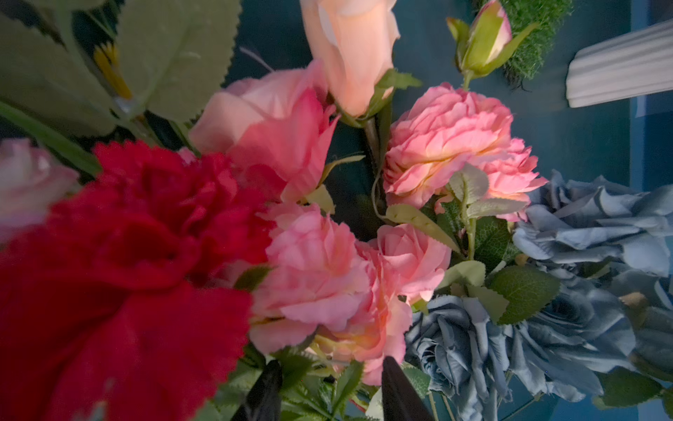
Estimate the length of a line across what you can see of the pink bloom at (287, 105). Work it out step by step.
True span ≈ 5.1 cm
Edges: (246, 170), (316, 61)
Span in pixels = sqrt((316 - 246)^2 + (170 - 61)^2) = 130 px
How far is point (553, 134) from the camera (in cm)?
27.2
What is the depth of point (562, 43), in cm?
24.3
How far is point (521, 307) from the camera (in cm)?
13.9
